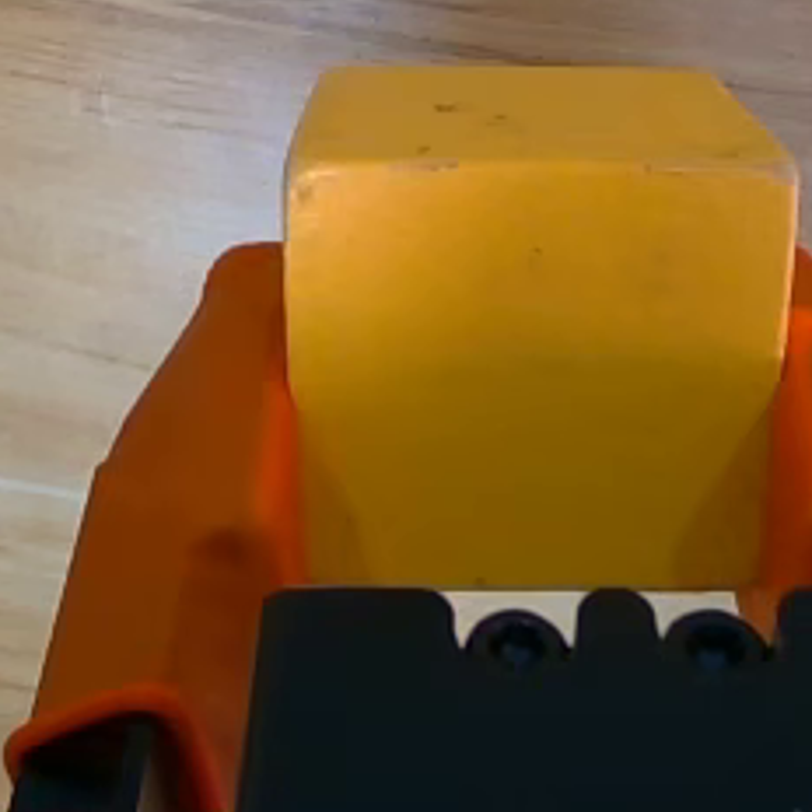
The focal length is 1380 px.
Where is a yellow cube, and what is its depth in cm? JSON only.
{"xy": [540, 257], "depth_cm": 11.2}
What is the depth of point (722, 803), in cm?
6.8
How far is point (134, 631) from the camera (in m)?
0.090
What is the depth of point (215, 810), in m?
0.086
